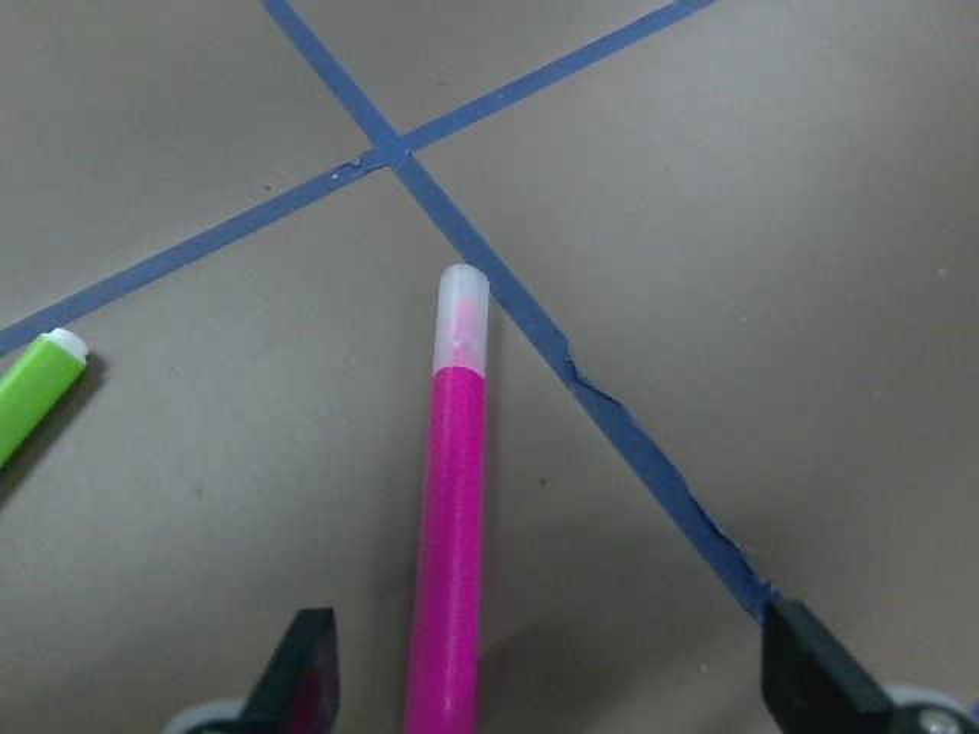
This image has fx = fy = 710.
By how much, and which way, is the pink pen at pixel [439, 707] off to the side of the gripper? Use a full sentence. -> Centering the tool tip on the pink pen at pixel [439, 707] calls for a sideways translation of 0.024 m left.
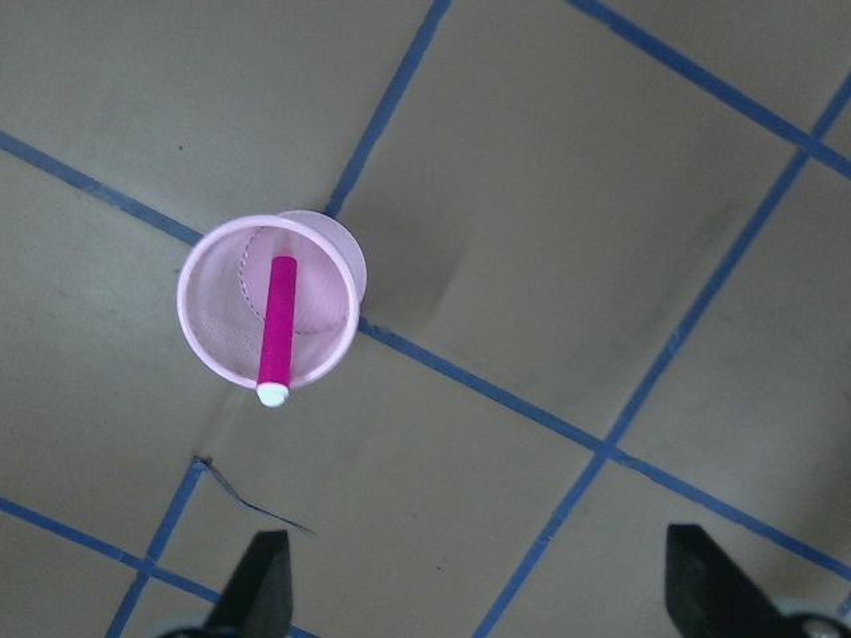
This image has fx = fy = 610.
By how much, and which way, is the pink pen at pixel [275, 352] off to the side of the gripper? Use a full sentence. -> Centering the tool tip on the pink pen at pixel [275, 352] calls for a sideways translation of 0.089 m left.
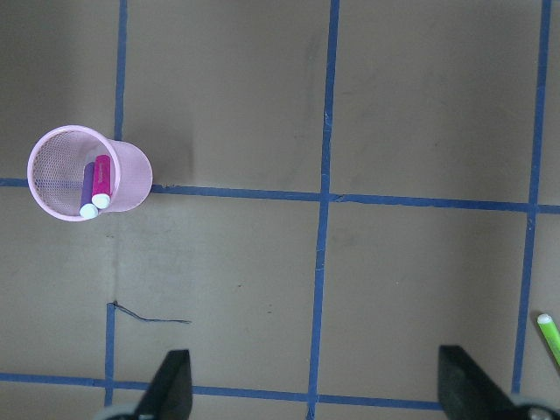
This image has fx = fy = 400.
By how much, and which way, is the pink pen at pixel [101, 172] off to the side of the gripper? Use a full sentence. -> Centering the tool tip on the pink pen at pixel [101, 172] calls for a sideways translation of 0.189 m left.
